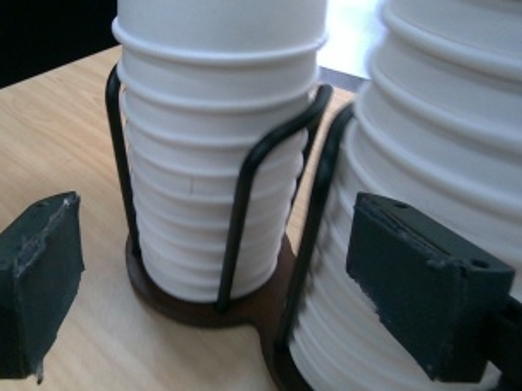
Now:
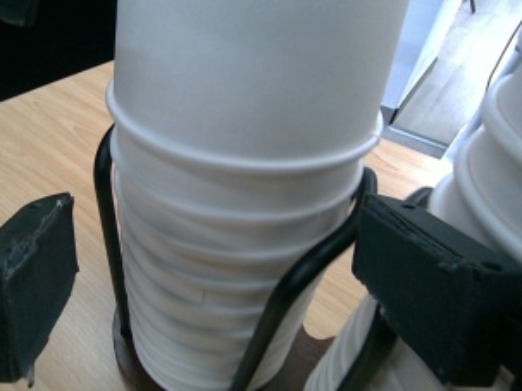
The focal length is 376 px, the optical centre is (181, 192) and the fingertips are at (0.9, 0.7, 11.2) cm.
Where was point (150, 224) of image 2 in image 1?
[147, 124]
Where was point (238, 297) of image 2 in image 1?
[218, 181]
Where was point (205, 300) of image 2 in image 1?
[193, 188]
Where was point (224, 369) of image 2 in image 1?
[213, 262]
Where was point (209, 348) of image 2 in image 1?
[199, 242]
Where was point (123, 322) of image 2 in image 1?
[134, 244]
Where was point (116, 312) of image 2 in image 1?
[128, 237]
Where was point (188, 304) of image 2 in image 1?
[180, 200]
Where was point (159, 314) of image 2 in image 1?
[160, 221]
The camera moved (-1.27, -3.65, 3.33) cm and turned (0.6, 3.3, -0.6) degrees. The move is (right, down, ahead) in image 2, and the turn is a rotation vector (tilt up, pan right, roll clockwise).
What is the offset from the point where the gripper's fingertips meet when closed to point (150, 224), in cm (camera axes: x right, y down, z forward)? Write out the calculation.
Match in image 1: (147, 124)
Lens distortion: small
Corrected for the turn = (147, 124) rotated by (-0.6, -3.3, 0.6) degrees = (126, 127)
Shift in y = 127 - 224 = -97 px
Pixels from centre = 127 - 192 = -65 px
Depth = (focal length * move down - pixels from centre * move ahead) / shift = (376 * (-3.65) - (-65) * 3.33) / (-97) = (-1372.4 - (-216.45)) / (-97) = -1155.95 / (-97) = 11.9 cm
Right of the camera = (x - centre x) * depth / focal length = (150 - 181) * 11.9 / 376 = -1.0 cm
Down from the camera = (y - centre y) * depth / focal length = (224 - 192) * 11.9 / 376 = 1.0 cm
From the fingertips = (right, down, depth) - fingertips = (-1.0, 1.0, 11.9) - (0.9, 0.7, 11.2) = (-1.9, 0.3, 0.7) cm
Between the fingers? maybe
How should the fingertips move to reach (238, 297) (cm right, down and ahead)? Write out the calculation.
Match in image 1: (218, 181)
Lens distortion: small
Corrected for the turn = (218, 181) rotated by (-0.6, -3.3, 0.6) degrees = (196, 185)
Shift in y = 185 - 297 = -112 px
Pixels from centre = 185 - 192 = -7 px
Depth = (focal length * move down - pixels from centre * move ahead) / shift = (376 * (-3.65) - (-7) * 3.33) / (-112) = (-1372.4 - (-23.31)) / (-112) = -1349.09 / (-112) = 12.0 cm
Right of the camera = (x - centre x) * depth / focal length = (238 - 181) * 12.0 / 376 = 1.8 cm
Down from the camera = (y - centre y) * depth / focal length = (297 - 192) * 12.0 / 376 = 3.4 cm
From the fingertips = (right, down, depth) - fingertips = (1.8, 3.4, 12.0) - (0.9, 0.7, 11.2) = (0.9, 2.7, 0.8) cm
Between the fingers? no
